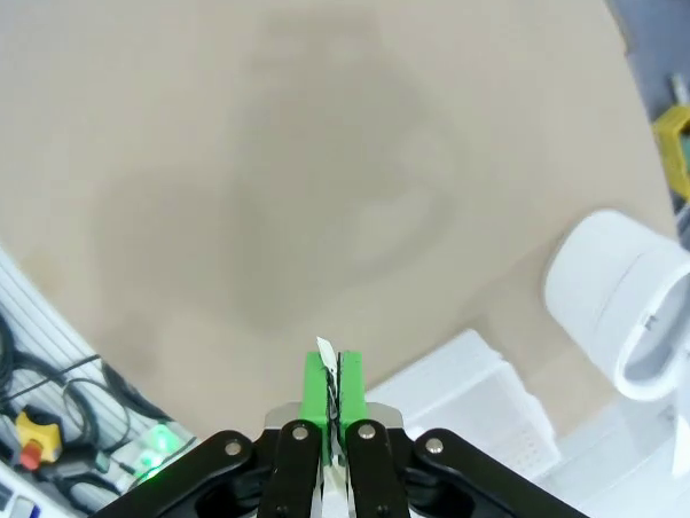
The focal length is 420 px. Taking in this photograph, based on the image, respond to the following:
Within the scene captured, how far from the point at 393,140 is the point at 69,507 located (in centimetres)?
94.9

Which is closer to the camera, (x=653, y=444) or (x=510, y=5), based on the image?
(x=510, y=5)

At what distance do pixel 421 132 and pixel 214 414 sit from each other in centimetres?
34.9

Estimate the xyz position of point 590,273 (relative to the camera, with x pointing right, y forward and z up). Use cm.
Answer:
(21.2, 31.6, -1.2)

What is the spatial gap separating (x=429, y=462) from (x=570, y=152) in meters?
0.34

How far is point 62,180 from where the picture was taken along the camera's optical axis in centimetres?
29.9

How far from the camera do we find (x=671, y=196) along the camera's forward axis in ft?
4.44

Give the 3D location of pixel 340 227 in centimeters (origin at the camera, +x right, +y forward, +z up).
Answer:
(-0.3, 34.4, 2.6)

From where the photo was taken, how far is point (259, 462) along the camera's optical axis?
9.1 centimetres

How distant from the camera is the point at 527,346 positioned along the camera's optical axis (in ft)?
1.38

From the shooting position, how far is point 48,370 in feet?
1.74

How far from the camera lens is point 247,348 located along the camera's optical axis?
383mm

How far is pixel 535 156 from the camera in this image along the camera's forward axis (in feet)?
1.10

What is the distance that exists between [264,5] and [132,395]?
0.56 metres

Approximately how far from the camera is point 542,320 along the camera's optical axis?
409mm

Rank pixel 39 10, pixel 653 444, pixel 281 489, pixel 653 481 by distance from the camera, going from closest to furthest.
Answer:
pixel 281 489
pixel 39 10
pixel 653 481
pixel 653 444

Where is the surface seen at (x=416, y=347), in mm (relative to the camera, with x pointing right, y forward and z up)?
(71, 403, -88)

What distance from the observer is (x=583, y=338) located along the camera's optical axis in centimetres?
32.0

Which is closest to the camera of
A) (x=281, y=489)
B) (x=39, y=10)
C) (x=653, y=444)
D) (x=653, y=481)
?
(x=281, y=489)

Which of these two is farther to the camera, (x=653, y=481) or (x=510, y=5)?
(x=653, y=481)

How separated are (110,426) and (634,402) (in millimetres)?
1757

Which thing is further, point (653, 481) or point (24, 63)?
point (653, 481)

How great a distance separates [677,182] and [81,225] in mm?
1824
